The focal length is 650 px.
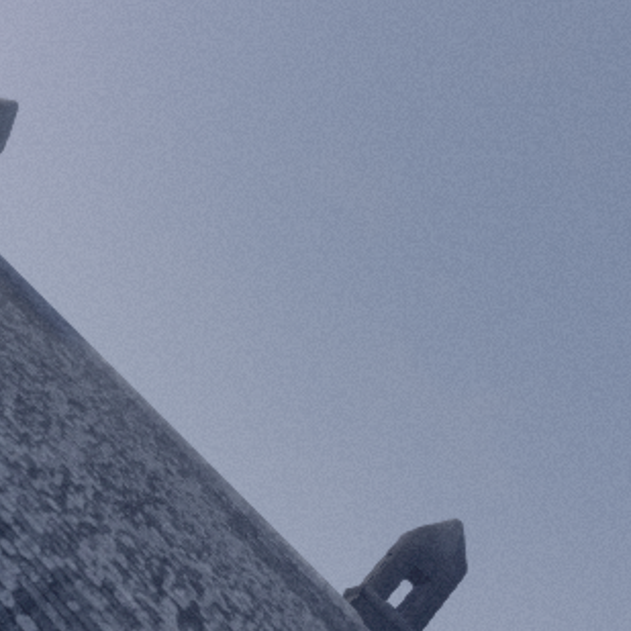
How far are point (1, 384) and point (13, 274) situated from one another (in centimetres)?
585

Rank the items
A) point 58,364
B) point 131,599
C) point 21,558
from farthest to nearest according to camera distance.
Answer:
1. point 58,364
2. point 131,599
3. point 21,558

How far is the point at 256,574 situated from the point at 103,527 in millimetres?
4393

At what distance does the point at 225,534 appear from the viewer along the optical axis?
600 inches

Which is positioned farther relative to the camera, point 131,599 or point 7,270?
point 7,270

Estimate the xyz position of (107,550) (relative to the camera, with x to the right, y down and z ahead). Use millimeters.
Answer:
(-3966, 4467, 11509)

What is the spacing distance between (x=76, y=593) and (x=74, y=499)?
2.28 meters

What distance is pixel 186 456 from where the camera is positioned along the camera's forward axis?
16825mm

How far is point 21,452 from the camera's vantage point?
39.3 feet

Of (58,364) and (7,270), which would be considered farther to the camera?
(7,270)

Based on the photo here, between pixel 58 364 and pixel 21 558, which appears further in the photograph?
pixel 58 364

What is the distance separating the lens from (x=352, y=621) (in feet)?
52.5

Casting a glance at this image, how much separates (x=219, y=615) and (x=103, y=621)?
3.06 m

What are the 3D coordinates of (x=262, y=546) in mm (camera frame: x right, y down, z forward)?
(-1416, 5882, 16082)

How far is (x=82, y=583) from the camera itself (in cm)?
1041

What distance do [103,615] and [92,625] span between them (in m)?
0.34

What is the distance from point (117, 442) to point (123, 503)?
7.13 ft

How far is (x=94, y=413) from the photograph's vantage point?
15223 mm

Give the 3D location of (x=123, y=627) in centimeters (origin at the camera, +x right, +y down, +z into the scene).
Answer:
(-328, 534, 1027)

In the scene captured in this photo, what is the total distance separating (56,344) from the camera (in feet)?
54.6

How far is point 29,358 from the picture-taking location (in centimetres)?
1503

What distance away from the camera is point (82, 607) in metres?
9.98

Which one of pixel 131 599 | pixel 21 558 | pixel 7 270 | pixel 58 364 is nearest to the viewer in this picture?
pixel 21 558
